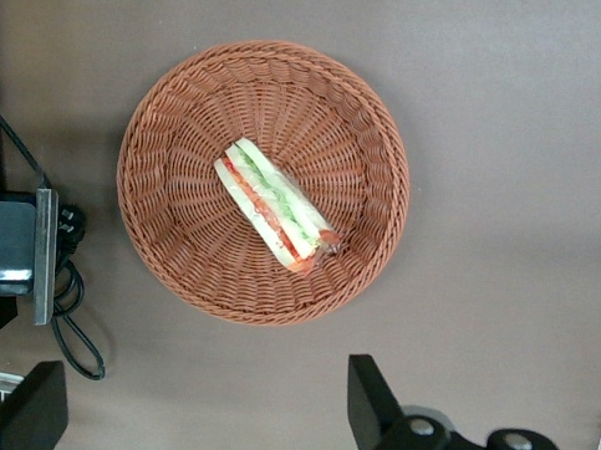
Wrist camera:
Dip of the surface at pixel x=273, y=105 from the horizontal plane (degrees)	4 deg
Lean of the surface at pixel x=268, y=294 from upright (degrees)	33 deg
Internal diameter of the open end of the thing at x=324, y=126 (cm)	27.3 cm
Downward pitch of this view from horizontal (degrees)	72 deg
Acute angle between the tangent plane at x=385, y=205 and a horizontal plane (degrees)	65 deg
